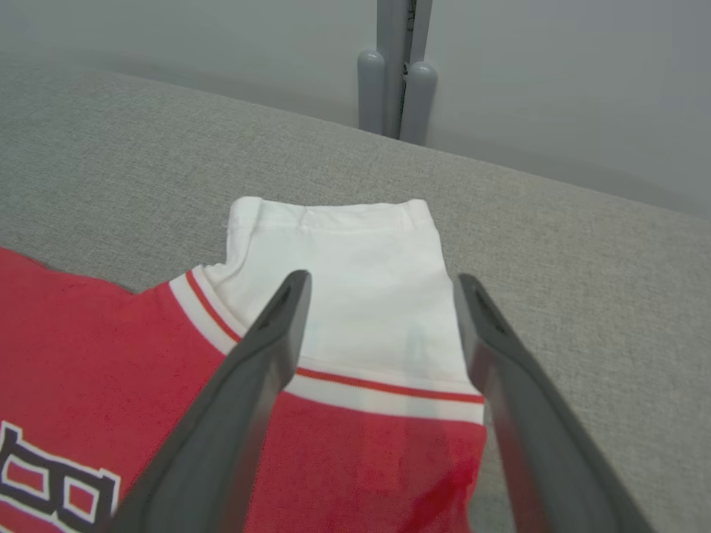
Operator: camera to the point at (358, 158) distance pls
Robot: 9.2 inches.
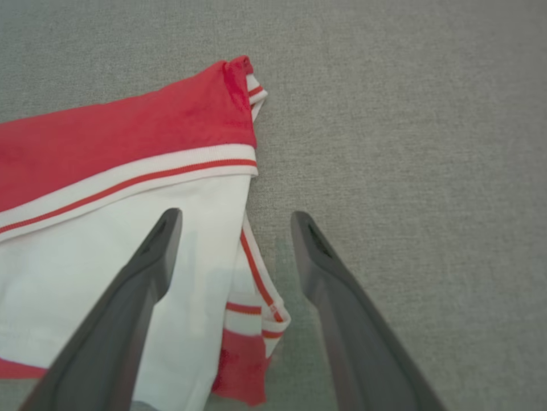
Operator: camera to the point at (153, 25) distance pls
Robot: 7.7 inches.
